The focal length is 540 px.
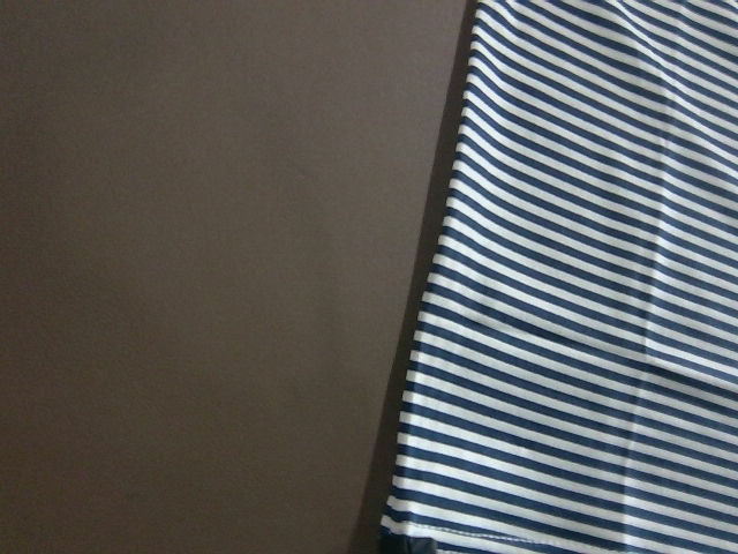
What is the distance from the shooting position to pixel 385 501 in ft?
0.57

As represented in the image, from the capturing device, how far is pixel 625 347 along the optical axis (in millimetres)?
204

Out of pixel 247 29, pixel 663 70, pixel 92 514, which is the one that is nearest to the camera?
pixel 92 514

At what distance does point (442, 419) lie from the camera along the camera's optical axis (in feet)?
0.59

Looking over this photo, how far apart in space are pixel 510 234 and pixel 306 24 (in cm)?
10.1

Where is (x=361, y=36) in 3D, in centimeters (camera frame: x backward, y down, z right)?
(-18.4, -8.4, -0.3)

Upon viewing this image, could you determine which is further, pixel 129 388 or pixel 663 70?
pixel 663 70

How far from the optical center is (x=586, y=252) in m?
0.20

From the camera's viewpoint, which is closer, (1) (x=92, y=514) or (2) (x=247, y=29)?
(1) (x=92, y=514)

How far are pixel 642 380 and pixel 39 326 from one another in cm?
20.8

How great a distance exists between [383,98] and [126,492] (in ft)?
0.49

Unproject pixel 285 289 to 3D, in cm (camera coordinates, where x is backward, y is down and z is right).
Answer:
(-17.1, 0.3, -2.7)

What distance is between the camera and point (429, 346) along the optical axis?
0.18 m

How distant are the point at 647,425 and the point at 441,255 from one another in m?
0.10

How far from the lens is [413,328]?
180mm

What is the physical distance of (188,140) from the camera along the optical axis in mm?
168

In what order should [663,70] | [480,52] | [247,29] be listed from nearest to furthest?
[247,29] < [480,52] < [663,70]

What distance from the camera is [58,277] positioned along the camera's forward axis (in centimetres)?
15.7

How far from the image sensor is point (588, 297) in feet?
0.66

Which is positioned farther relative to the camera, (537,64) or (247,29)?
(537,64)

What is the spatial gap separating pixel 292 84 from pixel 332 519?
141 millimetres

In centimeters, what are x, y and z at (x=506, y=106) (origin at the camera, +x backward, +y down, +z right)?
(-20.0, -6.5, 5.1)

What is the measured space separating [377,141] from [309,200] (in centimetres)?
3.2
